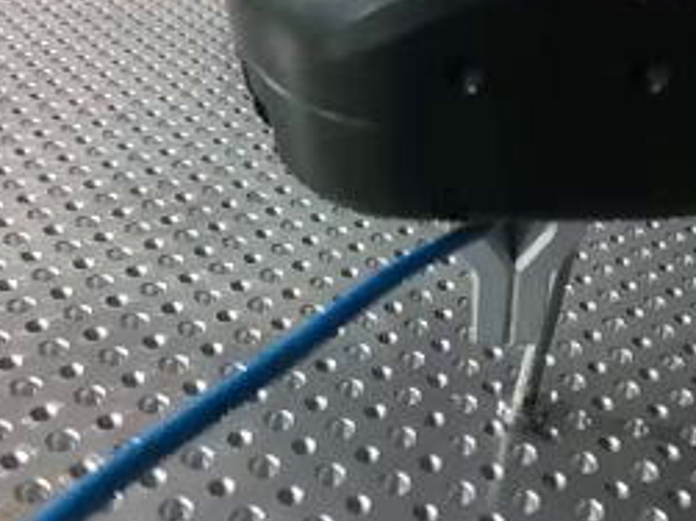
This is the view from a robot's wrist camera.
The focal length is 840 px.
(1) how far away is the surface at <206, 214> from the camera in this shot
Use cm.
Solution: Roughly 38.1 cm.
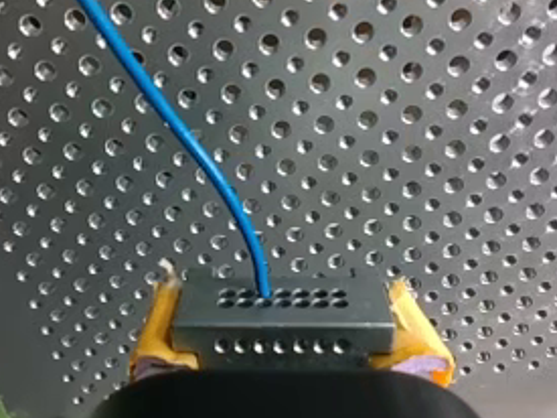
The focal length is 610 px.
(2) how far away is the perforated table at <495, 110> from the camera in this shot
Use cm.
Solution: Roughly 28.1 cm.
